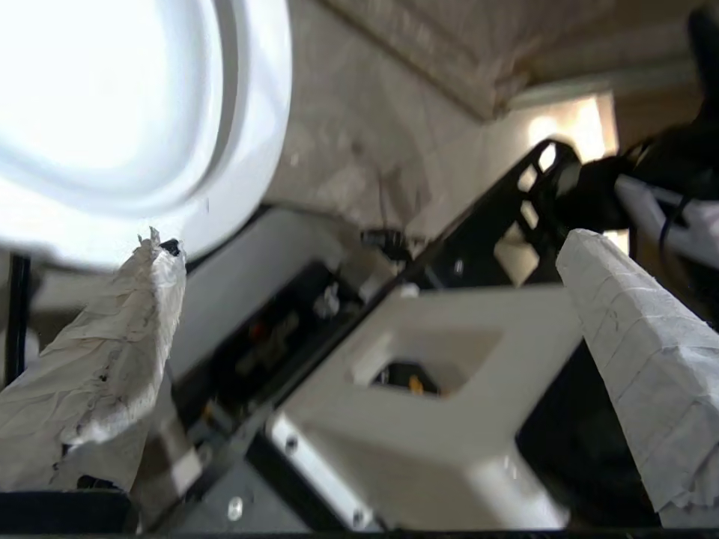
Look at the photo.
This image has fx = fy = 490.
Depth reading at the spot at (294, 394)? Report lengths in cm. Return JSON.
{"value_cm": 43.0}
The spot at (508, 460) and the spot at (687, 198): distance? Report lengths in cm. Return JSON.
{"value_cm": 35.5}
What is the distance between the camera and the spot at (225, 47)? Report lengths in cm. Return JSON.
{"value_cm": 43.5}
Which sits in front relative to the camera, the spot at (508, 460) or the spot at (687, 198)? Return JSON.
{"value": "spot at (508, 460)"}
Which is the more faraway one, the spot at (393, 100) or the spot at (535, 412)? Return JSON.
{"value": "spot at (393, 100)"}
